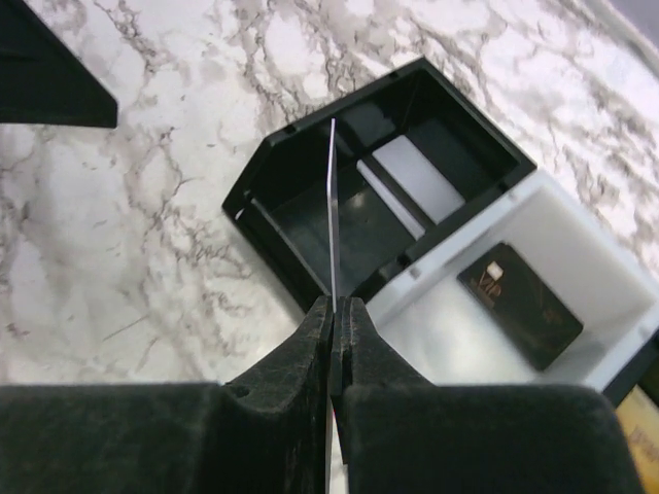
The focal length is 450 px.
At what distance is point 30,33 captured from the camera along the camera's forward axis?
0.532 feet

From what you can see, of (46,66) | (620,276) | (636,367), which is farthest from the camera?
(620,276)

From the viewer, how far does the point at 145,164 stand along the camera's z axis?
361 mm

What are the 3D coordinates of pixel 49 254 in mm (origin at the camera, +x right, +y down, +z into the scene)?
(-196, 5, 326)

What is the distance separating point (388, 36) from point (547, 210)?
256mm

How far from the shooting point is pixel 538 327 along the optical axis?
0.318 metres

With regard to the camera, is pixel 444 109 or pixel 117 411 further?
pixel 444 109

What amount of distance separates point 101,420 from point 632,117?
531 millimetres

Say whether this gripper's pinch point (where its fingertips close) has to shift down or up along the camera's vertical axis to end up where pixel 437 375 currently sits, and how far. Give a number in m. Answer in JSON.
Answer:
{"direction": "down", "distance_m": 0.071}

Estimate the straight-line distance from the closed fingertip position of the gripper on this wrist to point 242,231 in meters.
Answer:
0.174

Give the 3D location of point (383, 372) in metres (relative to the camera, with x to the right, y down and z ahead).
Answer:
(0.010, 0.023, 0.083)

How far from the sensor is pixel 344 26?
0.444 m

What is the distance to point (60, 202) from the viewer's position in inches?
13.49

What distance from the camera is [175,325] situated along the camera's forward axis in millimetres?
311

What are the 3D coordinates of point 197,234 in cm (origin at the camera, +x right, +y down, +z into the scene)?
(-9.8, -1.0, 34.0)

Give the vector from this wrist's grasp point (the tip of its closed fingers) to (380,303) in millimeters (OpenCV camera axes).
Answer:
(26, 13, 105)

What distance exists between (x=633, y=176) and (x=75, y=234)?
0.476m

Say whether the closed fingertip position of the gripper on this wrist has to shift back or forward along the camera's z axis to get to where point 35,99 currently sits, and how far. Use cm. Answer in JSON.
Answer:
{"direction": "forward", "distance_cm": 2.1}

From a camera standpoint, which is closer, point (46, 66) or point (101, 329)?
point (46, 66)

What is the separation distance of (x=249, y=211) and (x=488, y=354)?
0.649 feet

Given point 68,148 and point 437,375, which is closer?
point 437,375

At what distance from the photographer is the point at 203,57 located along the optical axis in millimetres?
412

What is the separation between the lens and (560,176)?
1.280 feet

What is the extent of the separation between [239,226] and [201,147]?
101 mm

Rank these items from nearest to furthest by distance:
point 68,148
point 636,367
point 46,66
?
point 46,66, point 636,367, point 68,148

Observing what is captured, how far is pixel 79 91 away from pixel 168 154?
190 millimetres

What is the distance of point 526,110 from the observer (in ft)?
1.378
